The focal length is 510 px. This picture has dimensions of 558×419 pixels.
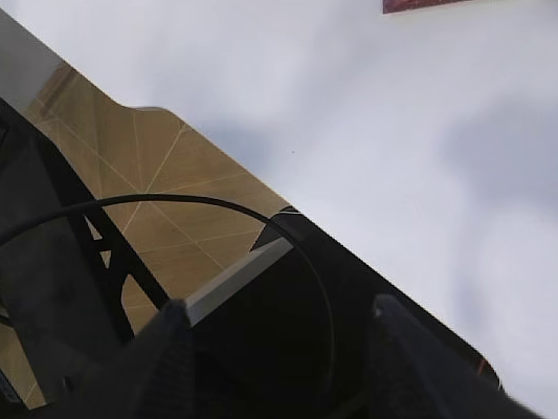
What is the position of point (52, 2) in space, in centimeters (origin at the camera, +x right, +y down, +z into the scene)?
(-22.9, -20.9, 52.3)

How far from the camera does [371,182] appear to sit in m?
0.365

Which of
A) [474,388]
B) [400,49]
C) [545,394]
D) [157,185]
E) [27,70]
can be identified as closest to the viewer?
[474,388]

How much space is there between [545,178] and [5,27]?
1.439m

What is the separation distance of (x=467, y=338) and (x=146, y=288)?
0.363 metres

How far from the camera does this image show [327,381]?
0.484 meters

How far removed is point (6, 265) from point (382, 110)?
1.321 ft

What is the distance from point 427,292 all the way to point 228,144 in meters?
0.193

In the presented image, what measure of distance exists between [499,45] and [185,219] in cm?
106.3

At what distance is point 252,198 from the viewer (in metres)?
1.228

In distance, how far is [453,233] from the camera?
0.339 m

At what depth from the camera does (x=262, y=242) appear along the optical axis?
1.124 metres

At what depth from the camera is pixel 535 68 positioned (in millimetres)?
321

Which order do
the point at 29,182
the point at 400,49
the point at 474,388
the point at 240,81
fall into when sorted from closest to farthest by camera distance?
1. the point at 474,388
2. the point at 400,49
3. the point at 240,81
4. the point at 29,182

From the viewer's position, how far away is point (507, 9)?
32.9cm

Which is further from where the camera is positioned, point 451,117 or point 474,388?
point 451,117

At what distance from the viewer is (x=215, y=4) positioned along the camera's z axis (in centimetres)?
43.2

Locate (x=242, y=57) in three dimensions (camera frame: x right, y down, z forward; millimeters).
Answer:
(-30, -124, 418)

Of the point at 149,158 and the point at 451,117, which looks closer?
the point at 451,117

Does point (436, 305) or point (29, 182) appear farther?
point (29, 182)

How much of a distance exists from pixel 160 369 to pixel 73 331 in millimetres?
476

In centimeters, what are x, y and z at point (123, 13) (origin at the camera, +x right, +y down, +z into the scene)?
(-14.5, -18.2, 47.8)

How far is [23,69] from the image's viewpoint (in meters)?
1.494
